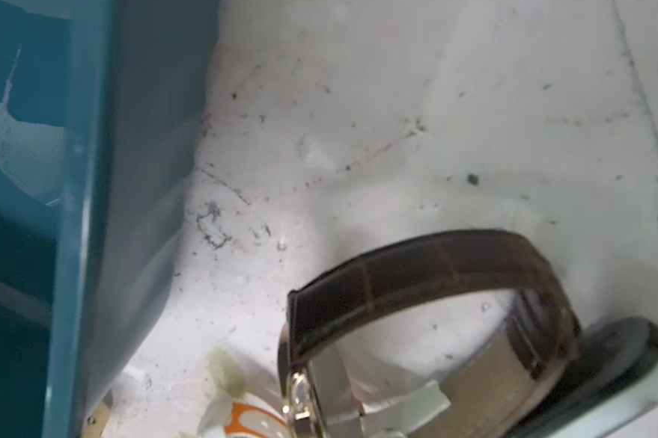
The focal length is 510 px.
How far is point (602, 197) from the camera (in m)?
0.11
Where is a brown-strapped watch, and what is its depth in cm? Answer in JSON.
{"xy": [451, 418], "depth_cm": 12.3}
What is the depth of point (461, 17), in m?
0.11
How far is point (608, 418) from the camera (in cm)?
10.7
